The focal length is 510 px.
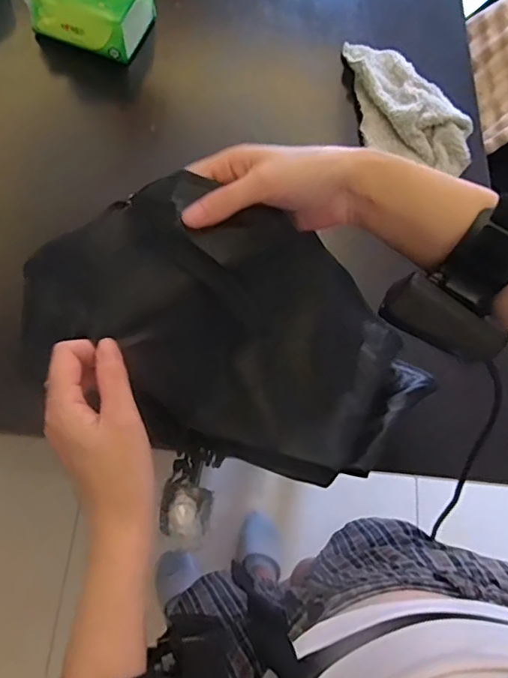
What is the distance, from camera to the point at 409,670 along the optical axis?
33.7cm

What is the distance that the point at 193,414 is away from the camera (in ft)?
1.325

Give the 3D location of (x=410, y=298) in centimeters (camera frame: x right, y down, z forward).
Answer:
(9.4, -2.6, 32.3)

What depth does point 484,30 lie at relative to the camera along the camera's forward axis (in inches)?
32.86

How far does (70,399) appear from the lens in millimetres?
288

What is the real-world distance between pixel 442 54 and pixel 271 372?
534mm

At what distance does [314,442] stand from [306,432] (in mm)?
10

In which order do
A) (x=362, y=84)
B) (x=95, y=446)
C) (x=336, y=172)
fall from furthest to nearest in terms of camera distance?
(x=362, y=84)
(x=336, y=172)
(x=95, y=446)

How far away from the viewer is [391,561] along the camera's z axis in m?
0.488

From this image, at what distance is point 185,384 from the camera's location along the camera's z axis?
399mm

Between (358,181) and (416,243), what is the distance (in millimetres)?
53

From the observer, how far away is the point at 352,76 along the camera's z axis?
2.194 feet

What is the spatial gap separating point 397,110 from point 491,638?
0.532 meters

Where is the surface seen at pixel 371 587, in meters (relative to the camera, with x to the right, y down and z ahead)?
(0.089, 0.192, 0.427)

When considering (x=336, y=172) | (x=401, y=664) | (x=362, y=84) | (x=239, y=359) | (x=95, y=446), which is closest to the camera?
(x=95, y=446)

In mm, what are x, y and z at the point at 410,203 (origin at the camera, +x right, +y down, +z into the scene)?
(94, -84, 318)

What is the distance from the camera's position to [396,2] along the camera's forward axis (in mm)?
732

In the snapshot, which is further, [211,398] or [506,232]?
[211,398]

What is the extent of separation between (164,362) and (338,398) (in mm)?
149

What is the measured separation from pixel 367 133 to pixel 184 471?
1.497ft

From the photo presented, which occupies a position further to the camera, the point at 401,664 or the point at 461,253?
the point at 401,664

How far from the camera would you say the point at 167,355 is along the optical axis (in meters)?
0.392

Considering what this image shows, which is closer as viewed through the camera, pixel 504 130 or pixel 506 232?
pixel 506 232
